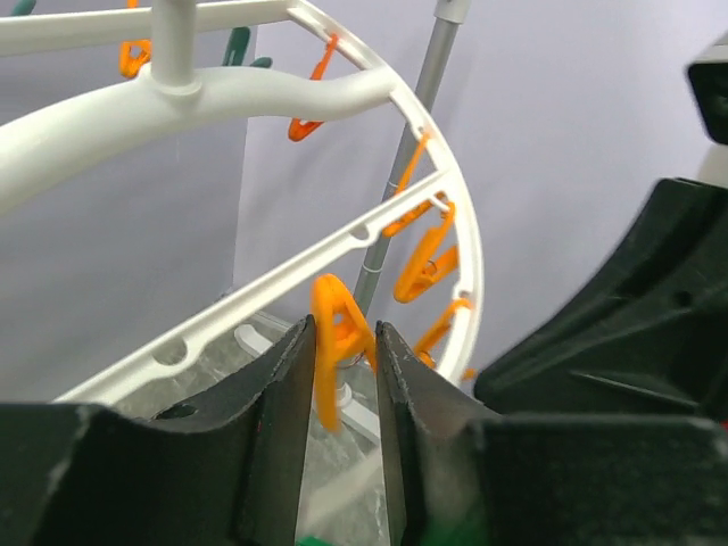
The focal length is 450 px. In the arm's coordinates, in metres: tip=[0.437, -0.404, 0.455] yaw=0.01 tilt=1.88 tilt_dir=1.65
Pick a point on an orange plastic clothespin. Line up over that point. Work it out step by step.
Orange plastic clothespin: at (299, 130)
Where the gripper would land: (342, 338)
Offset right in the picture ~ -0.044 m
Offset up in the picture ~ 0.218 m
Picture right, in the arm's axes = (cos(yaw), sin(yaw)) = (cos(0.01), sin(0.01)) = (1.000, 0.010)
Picture up, in the arm's axes = (-sin(yaw), cos(yaw)) = (-0.010, 1.000)
Move = offset right * picture right + offset up * picture up = -0.044 * (1.000, 0.010) + 0.218 * (-0.010, 1.000) = (-0.046, 0.218) m
Goal = tip + move = (0.437, -0.404) + (-0.046, 0.218) = (0.391, -0.186) m
Length of the move = sqrt((-0.046)**2 + 0.218**2) = 0.223 m
Lined up to begin with (within 0.02 m)? 0.223 >= 0.02, so no
